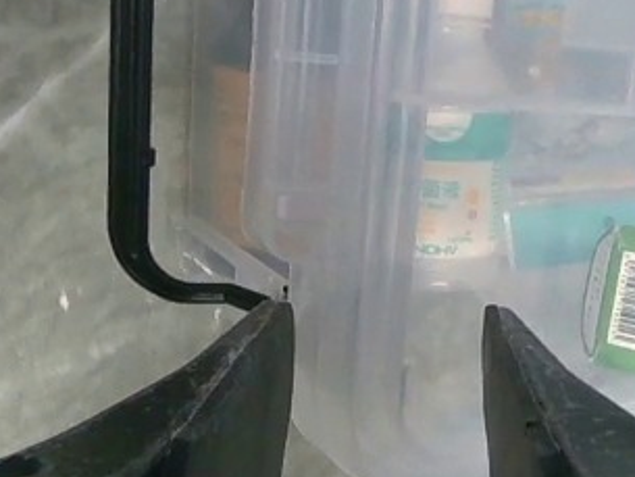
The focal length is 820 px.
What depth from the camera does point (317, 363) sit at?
15.0 centimetres

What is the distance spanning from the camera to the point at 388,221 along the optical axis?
0.137 meters

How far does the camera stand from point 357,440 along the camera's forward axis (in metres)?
0.149

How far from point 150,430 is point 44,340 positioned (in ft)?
0.574

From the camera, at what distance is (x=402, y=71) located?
0.430ft

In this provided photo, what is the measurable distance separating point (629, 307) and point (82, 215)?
15.6 centimetres

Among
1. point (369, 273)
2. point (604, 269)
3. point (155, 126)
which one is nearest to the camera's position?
point (369, 273)

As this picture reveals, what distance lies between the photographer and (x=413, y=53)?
0.131m

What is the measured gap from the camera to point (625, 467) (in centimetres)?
7.0

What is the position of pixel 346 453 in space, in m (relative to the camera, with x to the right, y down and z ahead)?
(0.006, 0.040, 0.152)

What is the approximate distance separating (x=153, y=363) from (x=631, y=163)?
0.539 feet

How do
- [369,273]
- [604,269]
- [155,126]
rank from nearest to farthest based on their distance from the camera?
[369,273] → [604,269] → [155,126]

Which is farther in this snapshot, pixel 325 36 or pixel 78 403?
pixel 78 403

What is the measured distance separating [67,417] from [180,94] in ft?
0.340

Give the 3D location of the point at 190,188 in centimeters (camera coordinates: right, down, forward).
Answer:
(-3.8, -1.5, 25.7)

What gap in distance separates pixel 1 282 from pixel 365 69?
0.151 metres

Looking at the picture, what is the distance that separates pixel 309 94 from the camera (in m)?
0.144

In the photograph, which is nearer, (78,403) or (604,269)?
(604,269)

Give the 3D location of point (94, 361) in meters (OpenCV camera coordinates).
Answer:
(-0.067, 0.037, 0.258)

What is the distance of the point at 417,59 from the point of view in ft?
0.430

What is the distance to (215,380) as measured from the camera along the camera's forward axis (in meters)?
0.103

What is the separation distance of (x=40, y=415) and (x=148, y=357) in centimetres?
3.5

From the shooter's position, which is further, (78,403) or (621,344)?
(78,403)
